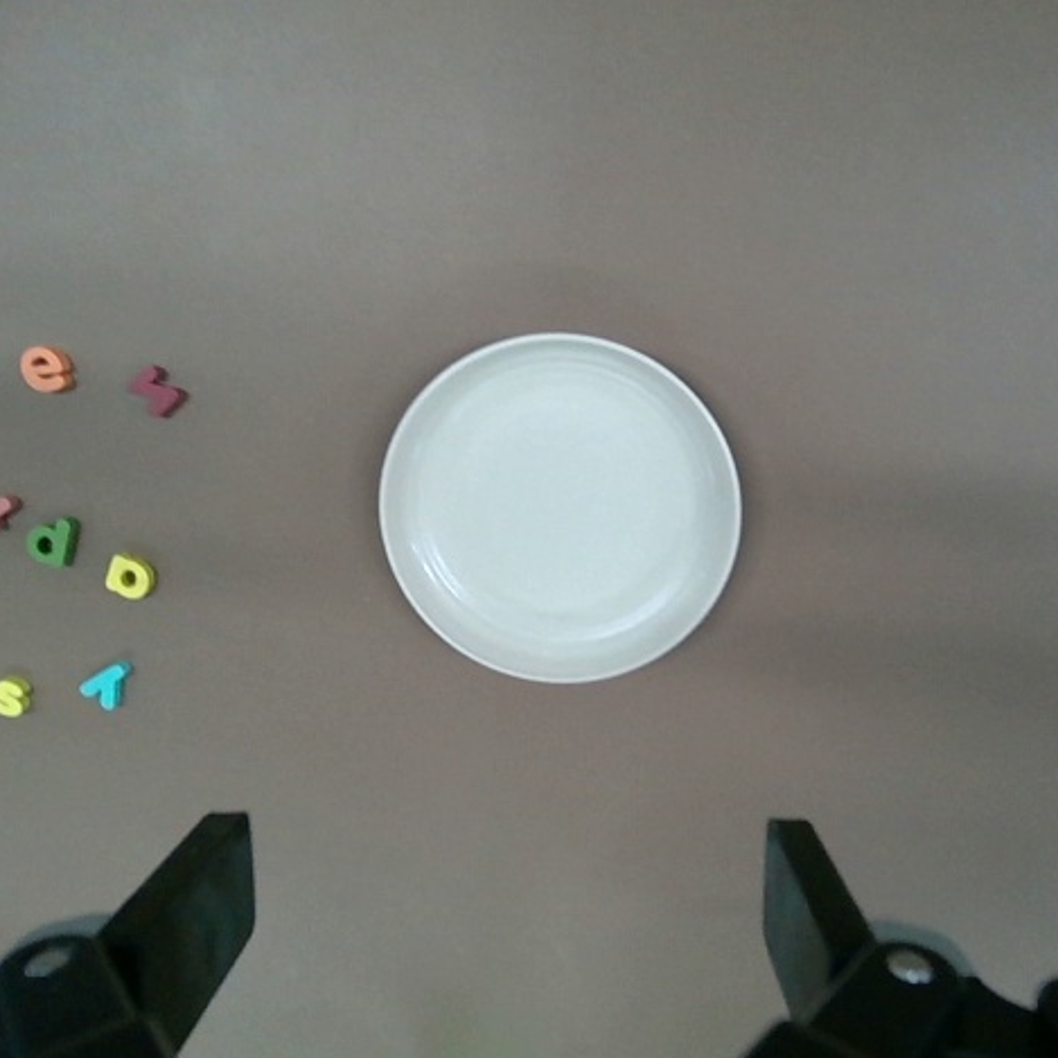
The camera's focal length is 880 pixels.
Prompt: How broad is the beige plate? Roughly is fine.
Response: Side to side, the width of the beige plate is about 20cm.

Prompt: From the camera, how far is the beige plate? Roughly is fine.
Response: The distance between the lens and the beige plate is 50cm.

